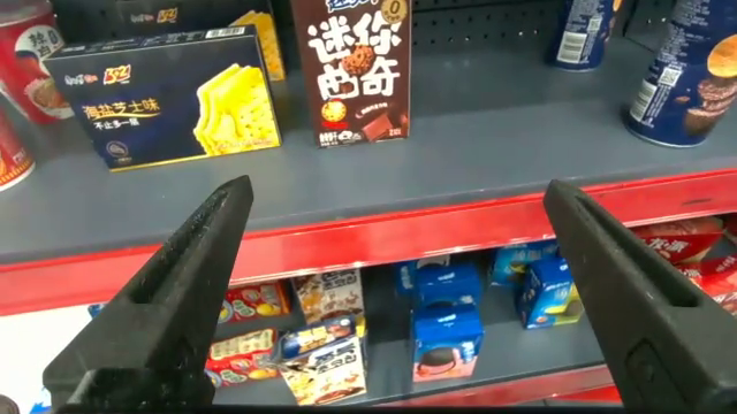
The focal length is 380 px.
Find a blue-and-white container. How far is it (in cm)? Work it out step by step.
Location: (587, 40)
Edge pixels: (558, 24), (607, 40)
Span in the image = √((607 − 558)² + (40 − 24)²) = 52 px
Real span ≈ 5.9 cm
Distance = focal length × real span / span in the image = 380 × 5.9 / 52 = 43.1 cm
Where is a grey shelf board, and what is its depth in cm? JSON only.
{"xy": [518, 125], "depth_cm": 37.7}
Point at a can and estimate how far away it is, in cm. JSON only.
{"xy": [31, 40], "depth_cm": 36.2}
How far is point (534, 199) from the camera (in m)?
0.306
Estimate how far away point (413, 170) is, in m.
0.329
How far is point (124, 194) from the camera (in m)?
0.319
